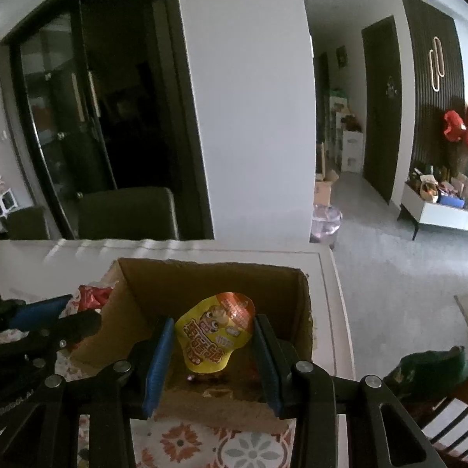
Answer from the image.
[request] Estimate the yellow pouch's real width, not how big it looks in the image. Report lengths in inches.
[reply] 1.4
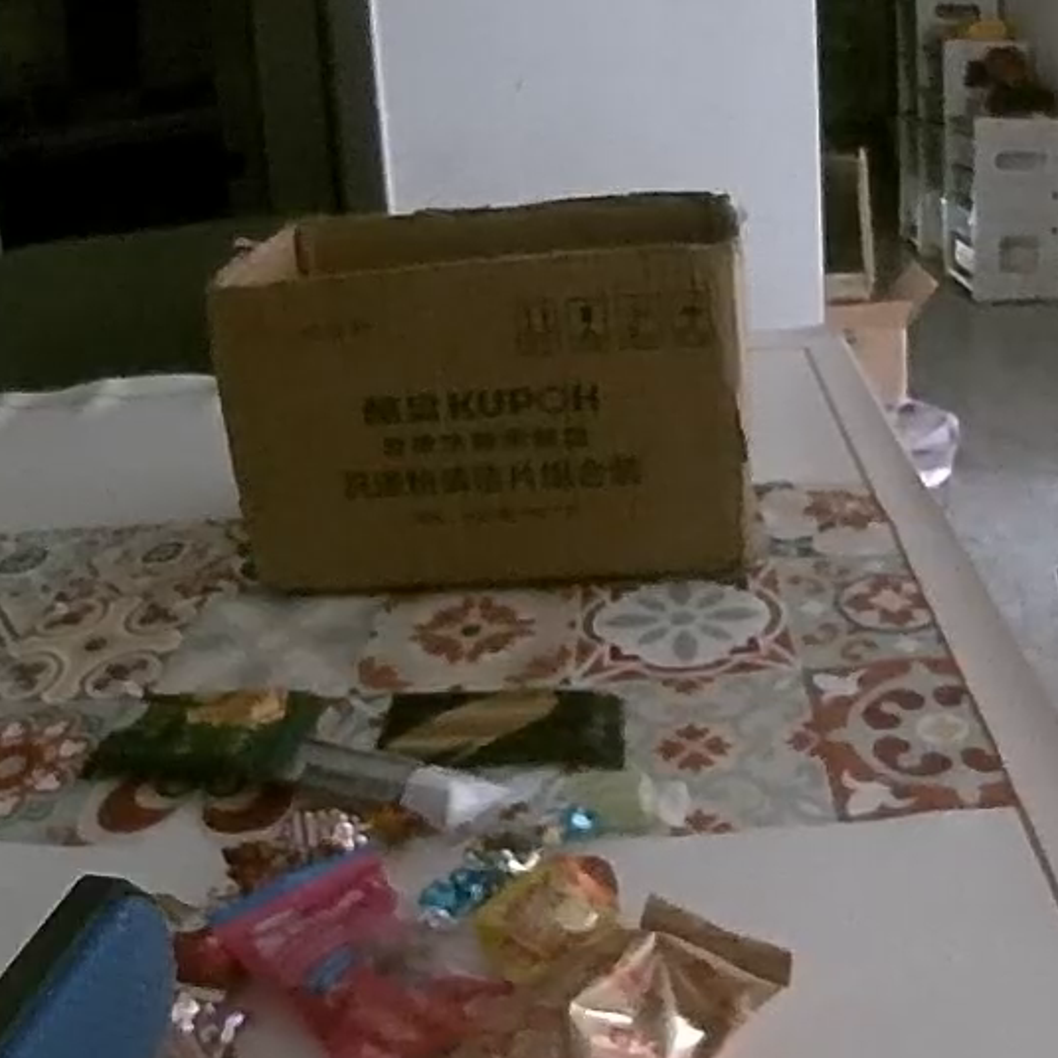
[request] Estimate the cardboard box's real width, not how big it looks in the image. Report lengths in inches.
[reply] 8.9
